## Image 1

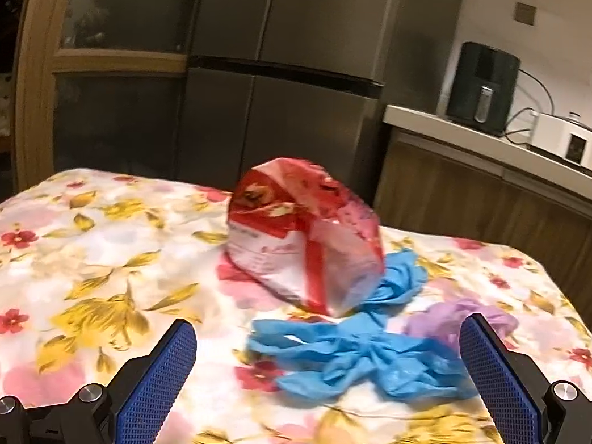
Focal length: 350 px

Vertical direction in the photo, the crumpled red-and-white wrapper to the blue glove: down.
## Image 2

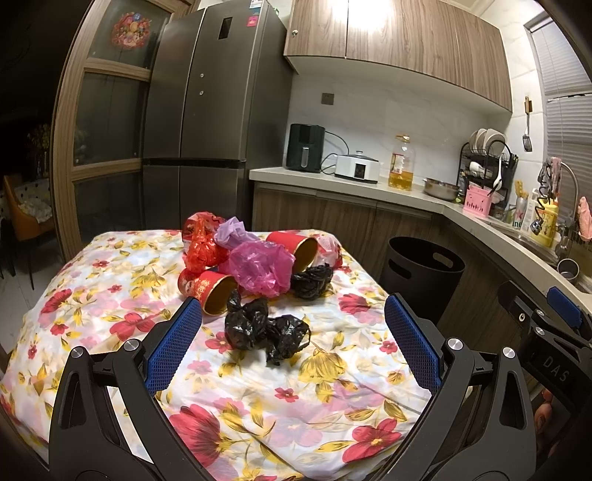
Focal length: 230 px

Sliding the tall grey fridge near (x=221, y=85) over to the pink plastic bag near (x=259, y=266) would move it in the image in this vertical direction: down.
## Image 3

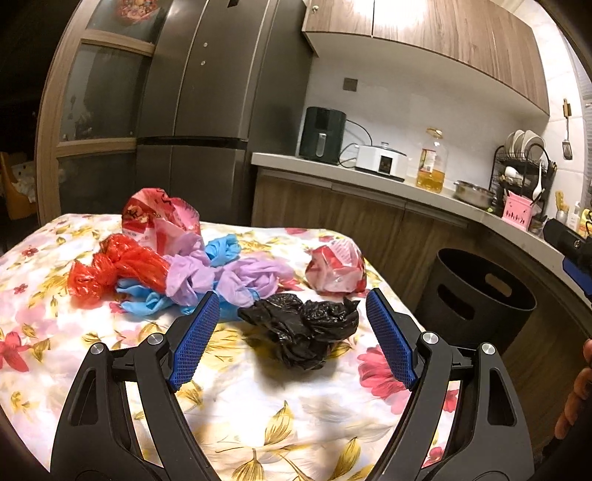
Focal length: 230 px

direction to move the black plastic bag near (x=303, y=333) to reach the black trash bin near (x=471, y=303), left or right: right
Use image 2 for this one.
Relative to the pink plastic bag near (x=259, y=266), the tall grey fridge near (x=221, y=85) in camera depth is farther.
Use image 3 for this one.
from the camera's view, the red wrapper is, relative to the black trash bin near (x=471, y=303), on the left.
